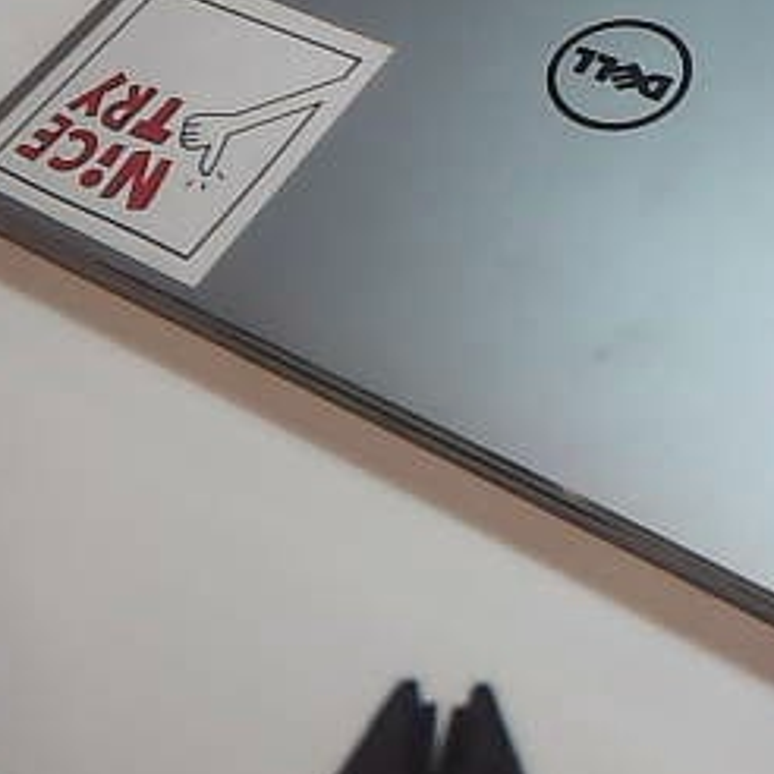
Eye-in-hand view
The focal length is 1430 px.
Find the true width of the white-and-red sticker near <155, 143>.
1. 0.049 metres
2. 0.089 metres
2.
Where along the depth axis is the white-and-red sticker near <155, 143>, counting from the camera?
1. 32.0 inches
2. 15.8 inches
2.
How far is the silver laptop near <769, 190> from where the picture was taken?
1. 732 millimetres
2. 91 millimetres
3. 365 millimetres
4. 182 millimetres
3.
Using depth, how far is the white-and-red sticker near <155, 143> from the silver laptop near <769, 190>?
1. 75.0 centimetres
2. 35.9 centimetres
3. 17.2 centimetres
3.
